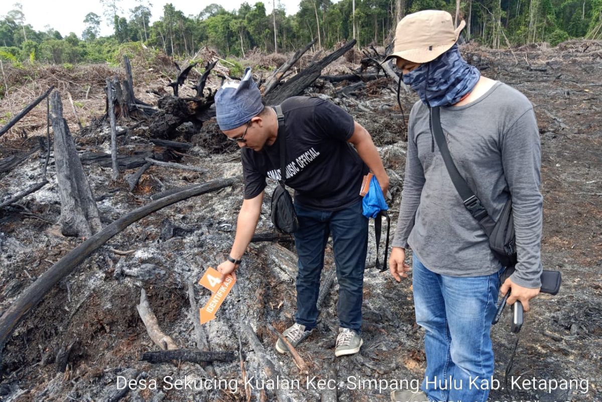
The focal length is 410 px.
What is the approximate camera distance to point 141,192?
19.3 feet

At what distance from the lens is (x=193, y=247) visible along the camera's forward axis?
3.99 metres

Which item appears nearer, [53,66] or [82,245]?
[82,245]

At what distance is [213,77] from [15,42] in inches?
2148

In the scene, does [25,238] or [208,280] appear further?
[25,238]

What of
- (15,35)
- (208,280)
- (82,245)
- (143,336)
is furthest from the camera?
(15,35)

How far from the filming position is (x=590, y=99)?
10.5 metres

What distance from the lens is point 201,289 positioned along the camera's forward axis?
3.49 metres

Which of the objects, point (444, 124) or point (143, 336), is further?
point (143, 336)

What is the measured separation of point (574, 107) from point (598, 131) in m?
2.19

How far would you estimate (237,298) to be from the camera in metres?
3.34

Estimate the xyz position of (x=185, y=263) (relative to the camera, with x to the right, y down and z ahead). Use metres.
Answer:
(-1.06, 0.57, 3.75)

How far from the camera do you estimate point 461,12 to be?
40.6 m

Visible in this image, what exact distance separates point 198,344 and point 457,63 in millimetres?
2432

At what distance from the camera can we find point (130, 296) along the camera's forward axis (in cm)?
335

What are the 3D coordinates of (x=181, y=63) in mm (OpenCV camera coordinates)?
(-4665, -5349, 15969)

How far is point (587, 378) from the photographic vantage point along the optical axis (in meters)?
2.44

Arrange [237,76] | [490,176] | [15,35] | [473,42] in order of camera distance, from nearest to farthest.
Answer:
1. [490,176]
2. [237,76]
3. [473,42]
4. [15,35]

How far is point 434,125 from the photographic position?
1.67 m

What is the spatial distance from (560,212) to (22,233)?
20.6ft

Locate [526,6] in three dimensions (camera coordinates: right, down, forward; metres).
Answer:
(26.32, -22.63, 47.81)

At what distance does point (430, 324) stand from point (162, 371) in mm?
1765

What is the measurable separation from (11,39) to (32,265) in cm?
6603
